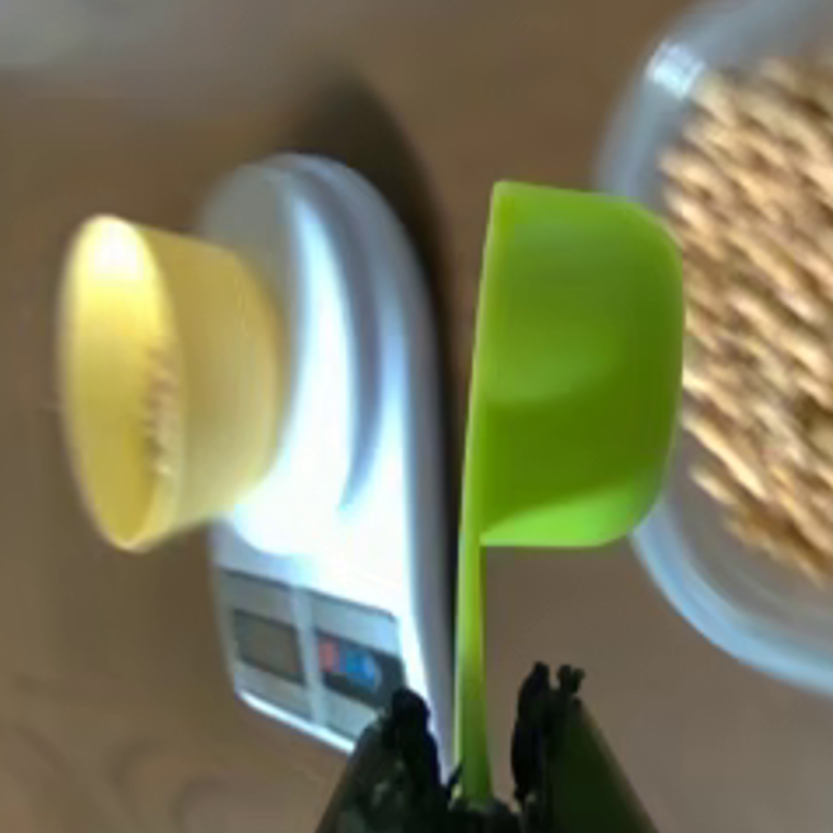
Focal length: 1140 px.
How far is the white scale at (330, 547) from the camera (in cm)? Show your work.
Physical size: about 21.7 cm
Edges: (312, 158), (337, 745)
Apparent size = sqrt((337 - 312)^2 + (745 - 158)^2) = 588 px
Distance from the camera = focal length * physical size / apparent size = 1140 * 21.7 / 588 = 42.1 cm
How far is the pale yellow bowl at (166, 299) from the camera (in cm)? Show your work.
Physical size: about 10.0 cm
Edges: (169, 236), (169, 533)
Apparent size = 533 - 236 = 297 px
Distance from the camera = focal length * physical size / apparent size = 1140 * 10.0 / 297 = 38.4 cm
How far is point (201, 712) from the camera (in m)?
0.566
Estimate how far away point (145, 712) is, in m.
0.630
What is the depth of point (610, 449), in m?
0.123
